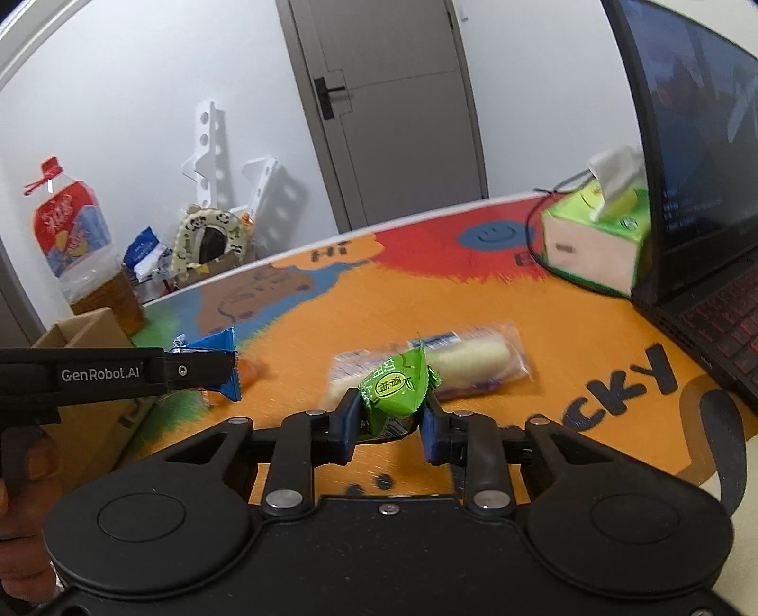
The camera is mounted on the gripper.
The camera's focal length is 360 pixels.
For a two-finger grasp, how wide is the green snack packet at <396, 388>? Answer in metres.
Approximately 0.028 metres.
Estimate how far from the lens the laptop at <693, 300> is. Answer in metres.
About 0.202 metres from the camera.
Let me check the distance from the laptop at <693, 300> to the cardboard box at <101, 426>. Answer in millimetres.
Roughly 481 millimetres.
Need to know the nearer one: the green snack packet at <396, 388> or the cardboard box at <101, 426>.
The green snack packet is closer to the camera.
